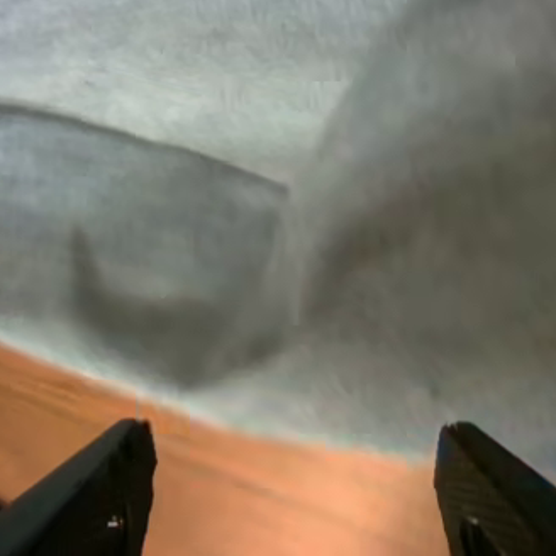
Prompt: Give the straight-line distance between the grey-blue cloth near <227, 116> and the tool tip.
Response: 0.135m

